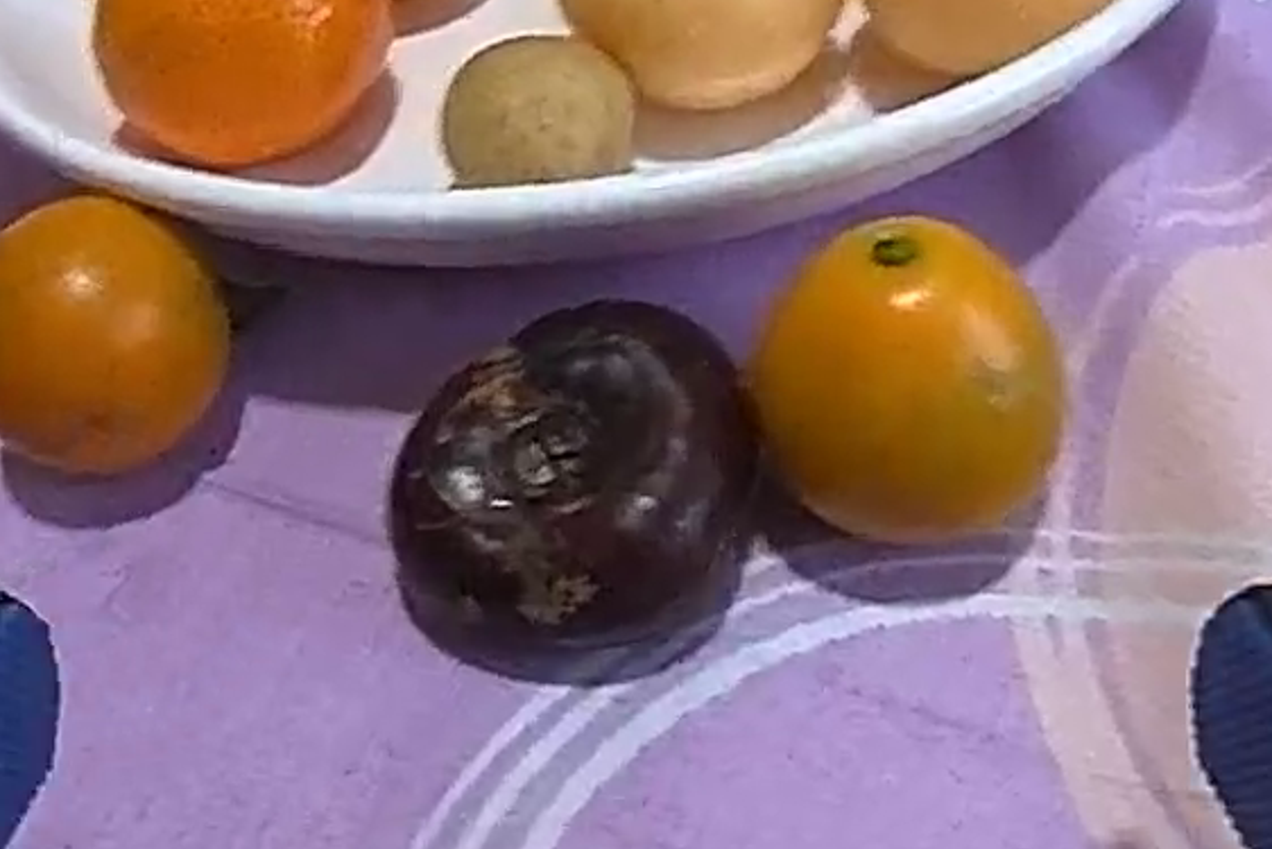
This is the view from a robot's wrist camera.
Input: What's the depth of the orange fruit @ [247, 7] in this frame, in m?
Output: The range from the camera to the orange fruit @ [247, 7] is 0.202 m.
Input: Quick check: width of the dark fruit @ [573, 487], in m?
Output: In reality, the dark fruit @ [573, 487] is 0.044 m wide.
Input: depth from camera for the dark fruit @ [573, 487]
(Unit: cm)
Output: The camera is separated from the dark fruit @ [573, 487] by 15.9 cm.
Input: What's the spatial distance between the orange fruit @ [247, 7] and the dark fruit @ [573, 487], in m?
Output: Measured point to point, the orange fruit @ [247, 7] and the dark fruit @ [573, 487] are 0.091 m apart.
